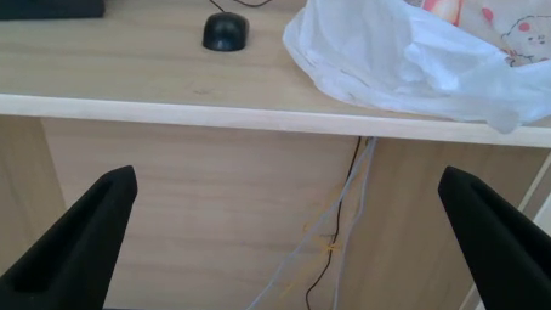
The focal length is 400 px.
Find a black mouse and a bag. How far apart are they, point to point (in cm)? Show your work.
Black mouse: pixel (226, 33), depth ≈ 44.1 cm
Bag: pixel (484, 71), depth ≈ 26.1 cm
Difference across the image ≈ 21.0 cm
Depth difference = 44.1 − 26.1 = 18.0 cm
Straight-line distance = √(difference across the image² + depth difference²) = √(21.0² + 18.0²) = 27.7 cm
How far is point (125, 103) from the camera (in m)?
0.341
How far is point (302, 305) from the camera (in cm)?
116.9
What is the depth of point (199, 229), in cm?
101.5
